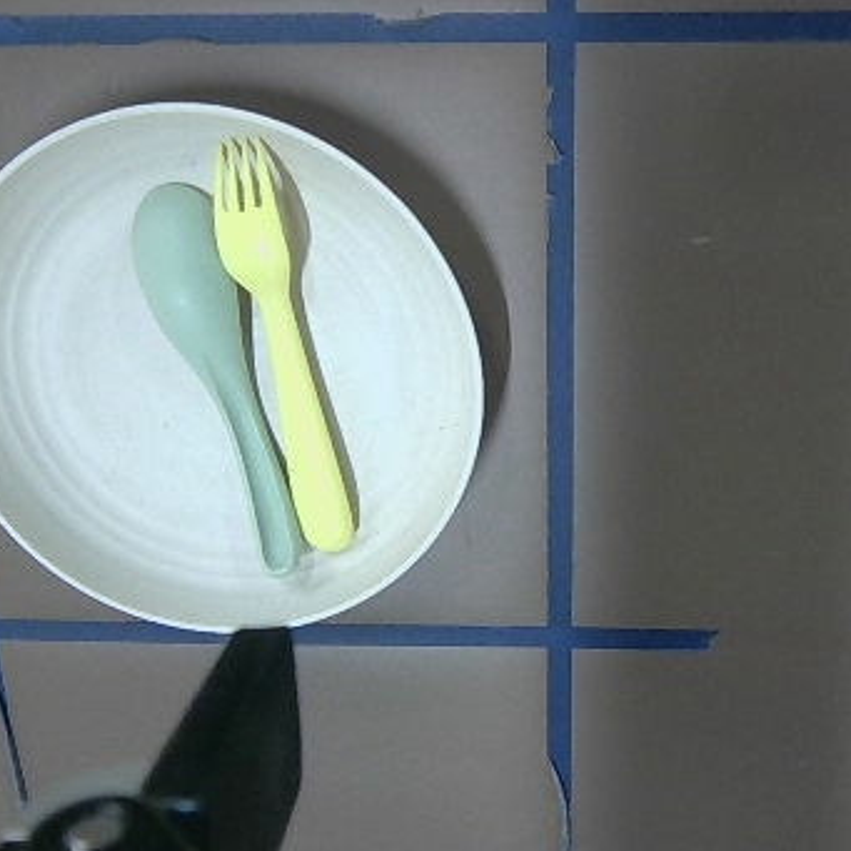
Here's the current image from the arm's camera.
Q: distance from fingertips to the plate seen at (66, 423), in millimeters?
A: The plate seen at (66, 423) is located 347 mm from the end effector's fingertips.
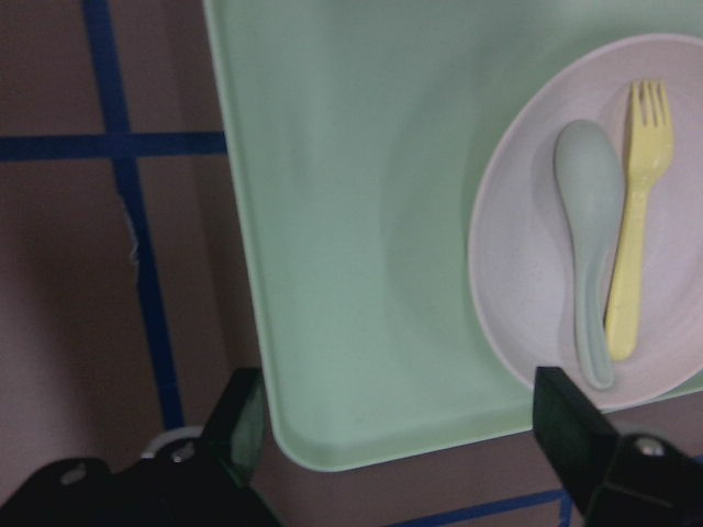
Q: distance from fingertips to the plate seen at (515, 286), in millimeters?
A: The plate seen at (515, 286) is located 143 mm from the end effector's fingertips.
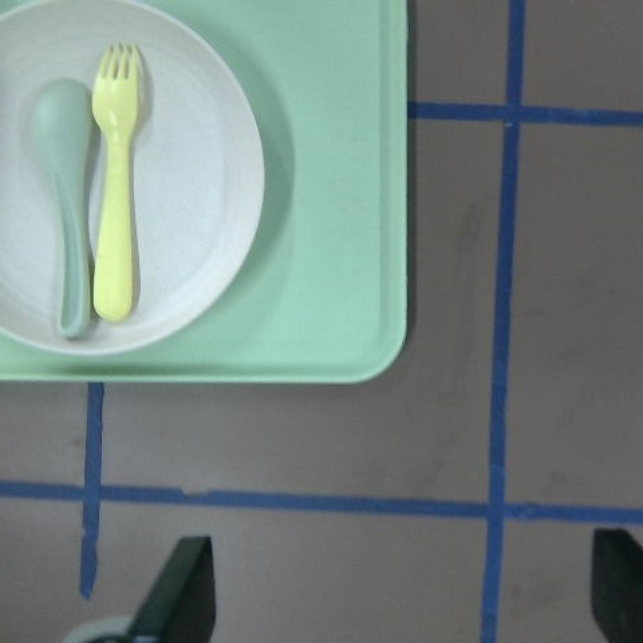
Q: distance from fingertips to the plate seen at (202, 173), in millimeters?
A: The plate seen at (202, 173) is located 273 mm from the end effector's fingertips.
